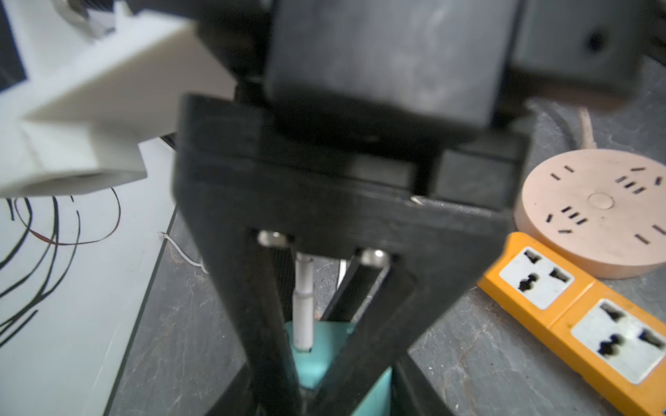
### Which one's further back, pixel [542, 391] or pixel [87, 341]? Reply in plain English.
Pixel [87, 341].

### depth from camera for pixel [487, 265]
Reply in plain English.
Depth: 4.5 cm.

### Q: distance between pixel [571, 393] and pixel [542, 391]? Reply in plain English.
1.6 cm or so.

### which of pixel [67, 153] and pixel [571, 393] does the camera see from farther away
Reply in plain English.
Pixel [571, 393] sits farther back.

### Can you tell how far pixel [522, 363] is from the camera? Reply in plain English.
Estimated at 18.0 cm.

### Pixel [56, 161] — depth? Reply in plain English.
6.3 cm, roughly.

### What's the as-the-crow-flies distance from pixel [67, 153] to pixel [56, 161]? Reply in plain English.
Straight line: 0.3 cm.

